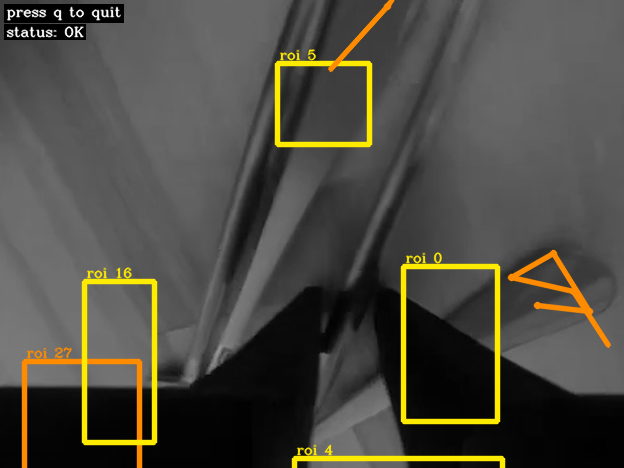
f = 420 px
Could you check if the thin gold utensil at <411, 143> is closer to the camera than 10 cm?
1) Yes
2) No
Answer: 1
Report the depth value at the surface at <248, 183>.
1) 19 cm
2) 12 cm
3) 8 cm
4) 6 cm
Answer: 3
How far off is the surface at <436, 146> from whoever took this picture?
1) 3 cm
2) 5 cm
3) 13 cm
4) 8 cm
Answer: 4
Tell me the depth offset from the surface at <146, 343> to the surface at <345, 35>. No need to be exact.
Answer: -3 cm
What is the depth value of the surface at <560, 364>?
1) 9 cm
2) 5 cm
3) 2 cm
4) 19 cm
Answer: 1
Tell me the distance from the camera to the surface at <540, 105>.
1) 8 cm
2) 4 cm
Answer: 1
